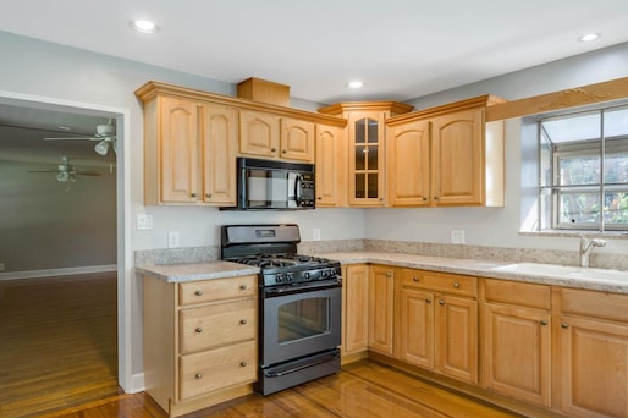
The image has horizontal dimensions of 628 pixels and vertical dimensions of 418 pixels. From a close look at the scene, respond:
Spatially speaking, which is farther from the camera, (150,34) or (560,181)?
(560,181)

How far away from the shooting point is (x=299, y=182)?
356 cm

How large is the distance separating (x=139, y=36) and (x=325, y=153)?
1.84m

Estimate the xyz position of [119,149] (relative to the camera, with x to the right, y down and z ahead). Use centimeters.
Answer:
(-147, -45, 300)

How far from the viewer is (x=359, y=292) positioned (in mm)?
3571

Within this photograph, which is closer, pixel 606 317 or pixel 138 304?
pixel 606 317

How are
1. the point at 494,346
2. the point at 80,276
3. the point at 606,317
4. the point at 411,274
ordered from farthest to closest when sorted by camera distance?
the point at 80,276
the point at 411,274
the point at 494,346
the point at 606,317

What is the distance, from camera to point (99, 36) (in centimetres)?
258

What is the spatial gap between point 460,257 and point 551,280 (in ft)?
3.71

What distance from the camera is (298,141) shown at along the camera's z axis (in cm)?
361

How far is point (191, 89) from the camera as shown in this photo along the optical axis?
2932mm

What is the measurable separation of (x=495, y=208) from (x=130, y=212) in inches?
116

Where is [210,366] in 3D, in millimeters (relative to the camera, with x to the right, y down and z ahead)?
(-699, 1061, 2678)

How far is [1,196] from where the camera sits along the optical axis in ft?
25.8

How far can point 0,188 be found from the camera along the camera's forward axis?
782 centimetres

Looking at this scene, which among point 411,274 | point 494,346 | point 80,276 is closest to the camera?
point 494,346

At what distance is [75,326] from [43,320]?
610mm

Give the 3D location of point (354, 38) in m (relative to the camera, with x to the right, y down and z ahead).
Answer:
(0.27, -1.12, 2.68)

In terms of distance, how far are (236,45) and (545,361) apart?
2.86m

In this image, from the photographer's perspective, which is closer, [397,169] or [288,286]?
[288,286]

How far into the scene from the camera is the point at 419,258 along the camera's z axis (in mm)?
3580

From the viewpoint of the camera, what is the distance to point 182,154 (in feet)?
9.58

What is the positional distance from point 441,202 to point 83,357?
3.52 metres
